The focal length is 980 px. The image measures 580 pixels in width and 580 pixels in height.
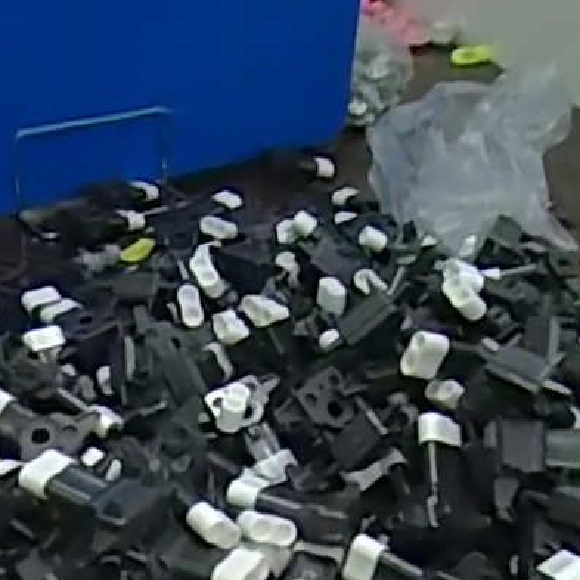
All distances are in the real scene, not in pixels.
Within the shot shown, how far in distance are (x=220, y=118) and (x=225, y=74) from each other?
0.315 ft

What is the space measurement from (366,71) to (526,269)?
1.711 ft

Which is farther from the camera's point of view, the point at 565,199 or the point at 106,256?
the point at 565,199

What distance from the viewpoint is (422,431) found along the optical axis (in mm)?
498

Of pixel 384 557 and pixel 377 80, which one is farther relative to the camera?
pixel 377 80

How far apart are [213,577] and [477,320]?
0.678ft

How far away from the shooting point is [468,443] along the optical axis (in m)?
0.50

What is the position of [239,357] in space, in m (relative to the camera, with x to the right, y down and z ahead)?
(-0.032, 0.043, 0.622)

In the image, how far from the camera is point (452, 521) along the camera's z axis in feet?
1.58

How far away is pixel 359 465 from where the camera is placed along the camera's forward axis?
50.3cm

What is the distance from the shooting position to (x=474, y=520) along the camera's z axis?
0.48m

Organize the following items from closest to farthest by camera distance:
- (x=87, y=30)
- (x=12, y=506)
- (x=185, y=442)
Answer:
1. (x=12, y=506)
2. (x=185, y=442)
3. (x=87, y=30)

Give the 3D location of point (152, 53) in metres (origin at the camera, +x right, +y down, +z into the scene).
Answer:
(-0.097, -0.166, 0.710)

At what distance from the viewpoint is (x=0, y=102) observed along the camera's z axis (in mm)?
689

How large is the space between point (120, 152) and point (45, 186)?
7.6 centimetres

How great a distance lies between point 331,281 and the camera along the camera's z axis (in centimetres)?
63.4

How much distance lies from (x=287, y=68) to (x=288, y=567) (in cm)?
58.5

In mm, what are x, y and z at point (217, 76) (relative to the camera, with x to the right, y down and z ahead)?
(-61, -179, 842)

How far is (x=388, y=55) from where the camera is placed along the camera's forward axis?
1102mm

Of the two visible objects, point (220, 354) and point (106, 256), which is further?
point (106, 256)

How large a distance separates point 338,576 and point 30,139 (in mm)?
467

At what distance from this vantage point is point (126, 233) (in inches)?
31.79

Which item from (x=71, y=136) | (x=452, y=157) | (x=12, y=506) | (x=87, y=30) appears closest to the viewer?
(x=12, y=506)
